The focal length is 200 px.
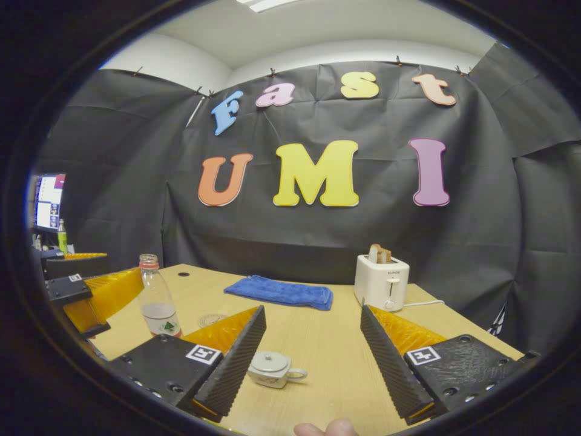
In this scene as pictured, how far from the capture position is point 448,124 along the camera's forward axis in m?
0.51

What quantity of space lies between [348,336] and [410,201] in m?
0.54

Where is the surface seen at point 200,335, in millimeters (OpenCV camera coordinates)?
(-61, 81, 89)

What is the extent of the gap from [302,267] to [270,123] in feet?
2.58

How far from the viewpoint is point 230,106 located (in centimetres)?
99.8

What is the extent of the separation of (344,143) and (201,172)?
76.5cm

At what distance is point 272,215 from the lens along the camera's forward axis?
791 millimetres

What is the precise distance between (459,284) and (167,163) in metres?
1.68

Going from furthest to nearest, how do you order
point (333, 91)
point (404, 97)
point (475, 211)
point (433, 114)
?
point (333, 91), point (404, 97), point (433, 114), point (475, 211)

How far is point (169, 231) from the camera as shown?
38.09 inches

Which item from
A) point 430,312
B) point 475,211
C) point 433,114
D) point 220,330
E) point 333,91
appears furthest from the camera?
point 333,91

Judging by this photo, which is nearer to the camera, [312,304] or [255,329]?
[255,329]

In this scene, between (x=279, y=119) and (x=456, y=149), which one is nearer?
(x=456, y=149)

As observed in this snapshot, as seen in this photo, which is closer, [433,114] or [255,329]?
[255,329]

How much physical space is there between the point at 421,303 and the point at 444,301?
21.0 cm

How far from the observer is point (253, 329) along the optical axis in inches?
4.41

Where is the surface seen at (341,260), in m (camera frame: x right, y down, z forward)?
(0.189, 0.184, 0.691)

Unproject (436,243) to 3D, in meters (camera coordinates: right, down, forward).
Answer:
(0.536, 0.106, 0.557)

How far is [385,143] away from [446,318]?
726mm

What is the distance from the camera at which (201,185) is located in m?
0.94

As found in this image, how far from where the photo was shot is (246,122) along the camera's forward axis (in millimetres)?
925

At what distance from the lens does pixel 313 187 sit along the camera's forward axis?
0.74 m

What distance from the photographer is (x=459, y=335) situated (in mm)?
222
